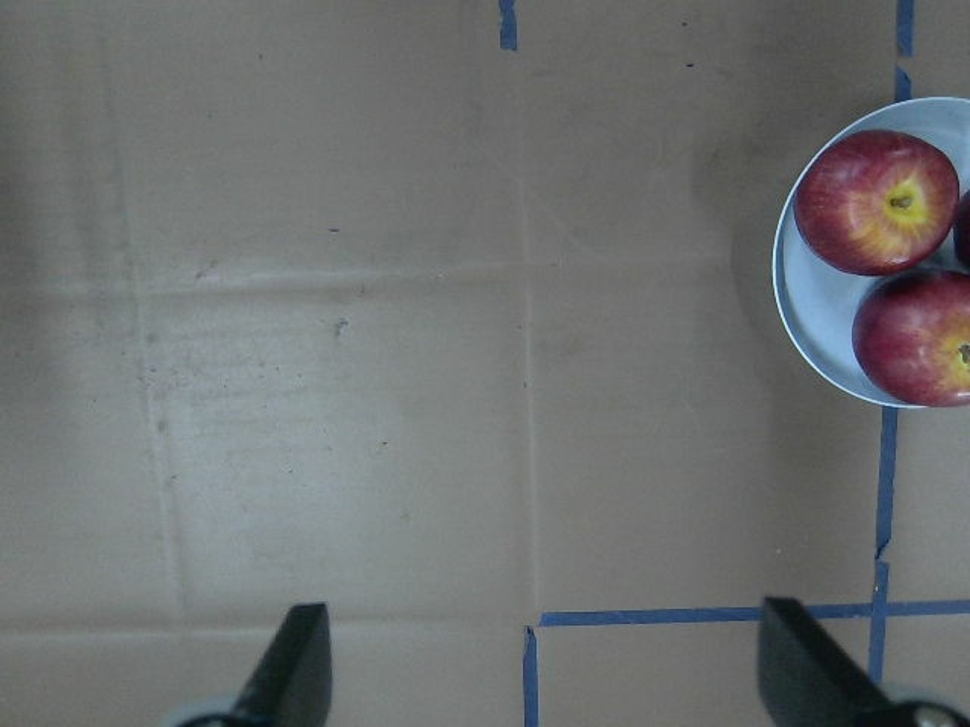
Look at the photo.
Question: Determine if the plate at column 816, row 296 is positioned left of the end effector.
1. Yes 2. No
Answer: 2.

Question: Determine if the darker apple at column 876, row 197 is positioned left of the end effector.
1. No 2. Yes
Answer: 1.

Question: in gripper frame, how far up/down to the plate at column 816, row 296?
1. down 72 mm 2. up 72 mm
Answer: 2.

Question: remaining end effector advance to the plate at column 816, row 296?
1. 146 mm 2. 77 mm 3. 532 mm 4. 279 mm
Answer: 4.

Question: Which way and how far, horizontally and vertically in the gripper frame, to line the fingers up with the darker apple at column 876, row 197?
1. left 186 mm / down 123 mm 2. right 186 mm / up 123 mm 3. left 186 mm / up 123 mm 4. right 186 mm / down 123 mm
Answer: 2.

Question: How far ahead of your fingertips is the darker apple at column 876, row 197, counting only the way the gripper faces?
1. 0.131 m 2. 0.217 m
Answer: 2.

